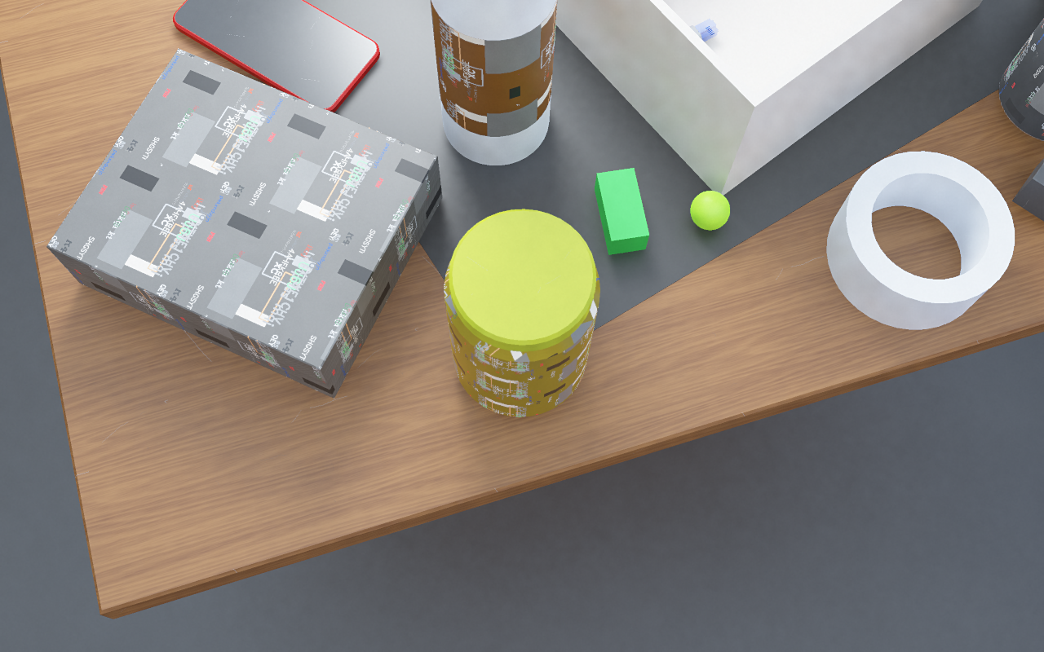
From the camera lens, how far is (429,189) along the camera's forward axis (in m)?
0.745

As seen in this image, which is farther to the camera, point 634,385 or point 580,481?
point 580,481

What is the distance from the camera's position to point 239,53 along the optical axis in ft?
2.678

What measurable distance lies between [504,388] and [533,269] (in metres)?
0.087

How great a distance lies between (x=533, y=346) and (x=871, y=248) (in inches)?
9.93

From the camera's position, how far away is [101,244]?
705 mm

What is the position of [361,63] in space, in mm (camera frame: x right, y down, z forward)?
(-115, -189, 815)

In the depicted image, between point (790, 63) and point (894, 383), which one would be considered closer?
point (790, 63)

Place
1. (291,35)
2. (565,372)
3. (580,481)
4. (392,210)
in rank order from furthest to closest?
(580,481), (291,35), (392,210), (565,372)

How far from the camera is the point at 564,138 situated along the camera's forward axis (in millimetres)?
805

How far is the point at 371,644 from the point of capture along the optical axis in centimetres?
130.8

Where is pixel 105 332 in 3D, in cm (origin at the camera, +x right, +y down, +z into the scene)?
(-27.5, 0.5, 75.0)

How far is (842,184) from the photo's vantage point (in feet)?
2.610

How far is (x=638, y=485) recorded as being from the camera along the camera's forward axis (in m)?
1.377

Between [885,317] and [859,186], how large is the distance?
3.48 inches

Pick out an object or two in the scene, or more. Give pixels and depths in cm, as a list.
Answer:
- phone (283, 45): 81.9 cm
- jar (521, 311): 61.3 cm

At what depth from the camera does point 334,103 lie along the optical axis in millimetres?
803

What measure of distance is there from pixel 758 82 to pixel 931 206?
0.150 metres
